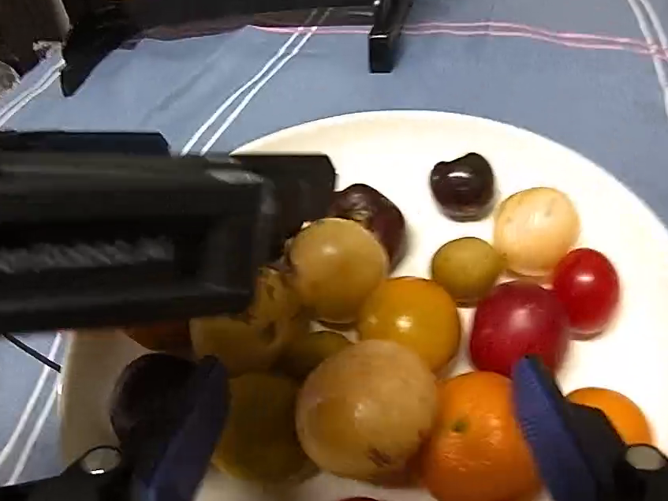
breadth of the tan round fruit located at [369, 406] - 0.04m
nearer of the red round fruit located at [584, 282] and the tan round fruit located at [369, 406] - The tan round fruit
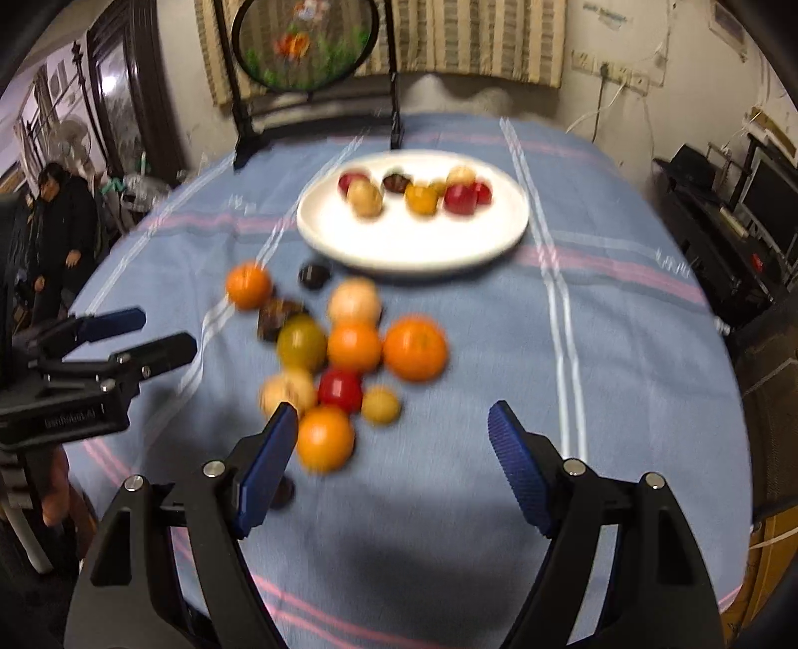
breadth of the orange fruit located at [414, 348] - 0.04m
nearer of the white plate located at [400, 242] and the orange fruit located at [414, 348] - The orange fruit
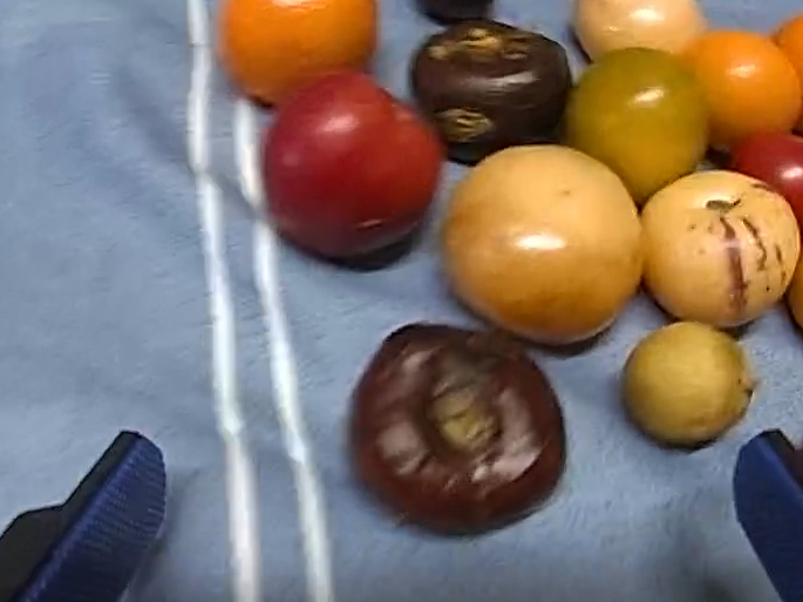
breadth of the dark wrinkly fruit located at [457, 421] - 0.04m
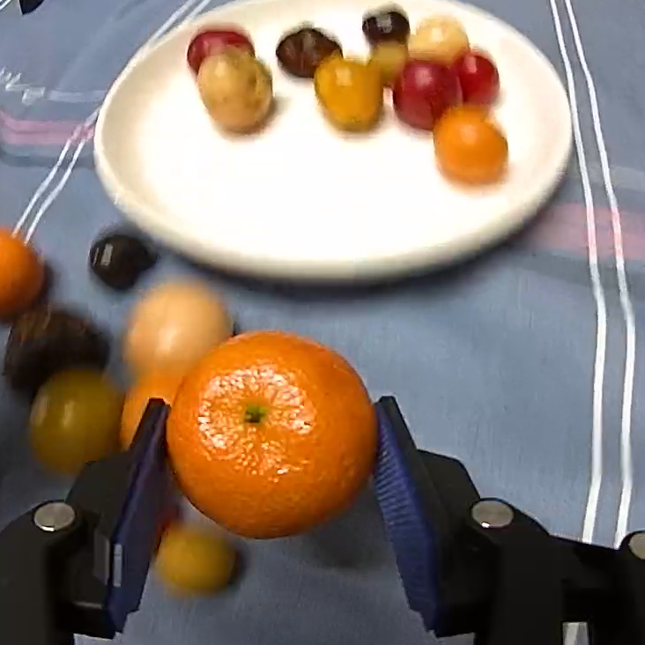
breadth of the yellow-orange round fruit located at [270, 433] - 0.04m
